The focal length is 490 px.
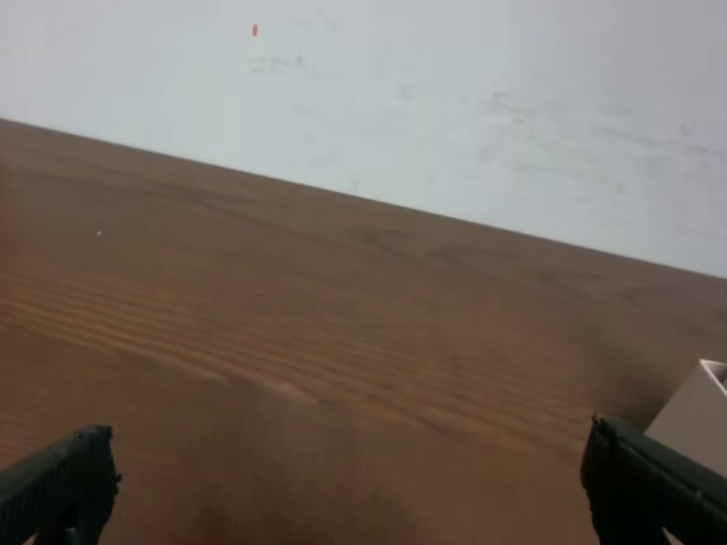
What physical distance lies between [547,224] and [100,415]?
1.724 ft

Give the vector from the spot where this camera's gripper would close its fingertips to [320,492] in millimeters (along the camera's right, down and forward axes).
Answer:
(-18, 87, 173)

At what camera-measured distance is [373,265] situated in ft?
1.60

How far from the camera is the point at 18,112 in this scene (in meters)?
0.61

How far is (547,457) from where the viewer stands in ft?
1.06

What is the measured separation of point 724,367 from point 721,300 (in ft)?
1.14

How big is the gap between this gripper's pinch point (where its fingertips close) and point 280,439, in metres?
0.21

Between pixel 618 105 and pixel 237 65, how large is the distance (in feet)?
1.38

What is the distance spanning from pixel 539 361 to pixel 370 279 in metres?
0.16

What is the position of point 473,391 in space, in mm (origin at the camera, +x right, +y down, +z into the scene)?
(79, 87, 362)

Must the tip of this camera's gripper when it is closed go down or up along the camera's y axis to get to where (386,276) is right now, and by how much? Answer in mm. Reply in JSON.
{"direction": "up", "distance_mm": 30}

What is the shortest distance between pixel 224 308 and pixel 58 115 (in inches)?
16.77

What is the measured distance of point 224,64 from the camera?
0.56m

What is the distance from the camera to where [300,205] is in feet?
1.88

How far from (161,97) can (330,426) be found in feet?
1.54

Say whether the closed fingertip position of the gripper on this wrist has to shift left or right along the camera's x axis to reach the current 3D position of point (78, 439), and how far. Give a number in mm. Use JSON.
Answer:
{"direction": "left", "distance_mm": 43}

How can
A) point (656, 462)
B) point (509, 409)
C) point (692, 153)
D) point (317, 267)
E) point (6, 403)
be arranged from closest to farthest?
point (656, 462) → point (6, 403) → point (509, 409) → point (317, 267) → point (692, 153)

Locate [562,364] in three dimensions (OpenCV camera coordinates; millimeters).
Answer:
(164, 76, 413)

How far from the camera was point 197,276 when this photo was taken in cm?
41.5

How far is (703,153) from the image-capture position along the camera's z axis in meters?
0.55

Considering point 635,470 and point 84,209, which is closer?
point 635,470

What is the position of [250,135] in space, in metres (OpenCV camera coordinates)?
(-0.138, -0.168, 0.595)

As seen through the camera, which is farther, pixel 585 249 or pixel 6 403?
pixel 585 249

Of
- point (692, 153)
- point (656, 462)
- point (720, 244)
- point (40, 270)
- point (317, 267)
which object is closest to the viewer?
point (656, 462)

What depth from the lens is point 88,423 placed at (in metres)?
0.27

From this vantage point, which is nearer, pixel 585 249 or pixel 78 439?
pixel 78 439

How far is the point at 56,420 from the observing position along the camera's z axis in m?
0.27
